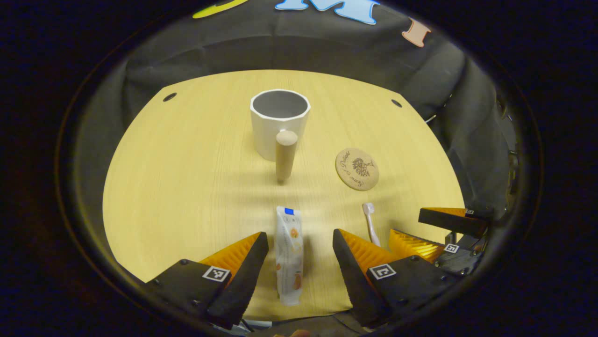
What's the distance to the white toothpaste tube located at [289, 255] from the camera position (centimetres)? Don't use digits.
Answer:
Sixteen centimetres.
How far into the scene is the surface at [389, 87], counting from the camera (centimetres)? Don't use digits.
Answer:
Fifty-one centimetres.
How far away does the white cup located at [279, 122] sit from the point where this was shot (centimetres)? Don't use digits.
Answer:
Fifteen centimetres.
So how far is the white toothpaste tube located at [289, 255] from the wooden table located at [178, 187] (centimetres)? Don't use digits.
Answer:
Twenty centimetres.
the camera and the wooden table located at [178, 187] more than 8 centimetres apart? (Y/N)
Answer:
Y.
